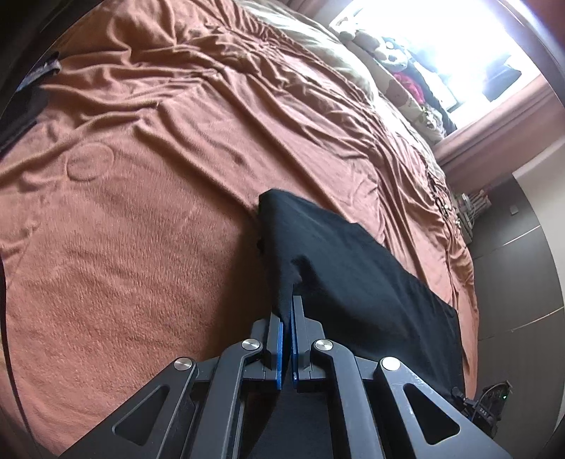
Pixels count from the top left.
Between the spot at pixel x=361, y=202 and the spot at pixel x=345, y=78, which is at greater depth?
The spot at pixel x=345, y=78.
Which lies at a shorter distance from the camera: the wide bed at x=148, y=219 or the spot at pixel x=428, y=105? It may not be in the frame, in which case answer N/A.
The wide bed at x=148, y=219.
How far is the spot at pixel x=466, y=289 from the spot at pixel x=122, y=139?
About 1.040 meters.
